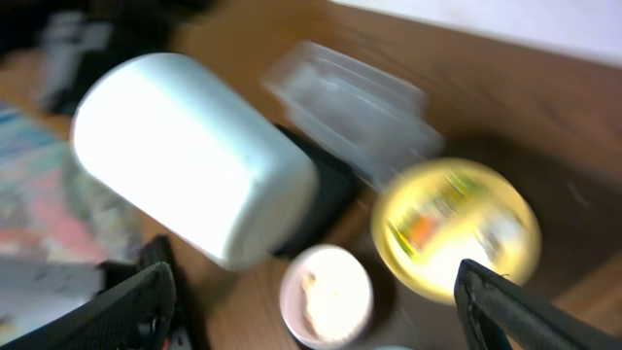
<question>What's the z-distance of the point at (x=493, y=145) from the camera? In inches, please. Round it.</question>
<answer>Roughly 18 inches.</answer>
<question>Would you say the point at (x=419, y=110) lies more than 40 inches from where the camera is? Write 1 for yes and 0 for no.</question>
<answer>0</answer>
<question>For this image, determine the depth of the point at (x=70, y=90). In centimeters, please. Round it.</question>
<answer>Roughly 18 centimeters.</answer>
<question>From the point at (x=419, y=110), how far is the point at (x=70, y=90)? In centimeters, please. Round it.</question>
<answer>Roughly 50 centimeters.</answer>
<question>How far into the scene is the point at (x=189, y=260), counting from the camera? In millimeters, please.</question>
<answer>Roughly 597 millimeters.</answer>
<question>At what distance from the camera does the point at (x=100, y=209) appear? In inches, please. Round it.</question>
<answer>Roughly 35 inches.</answer>
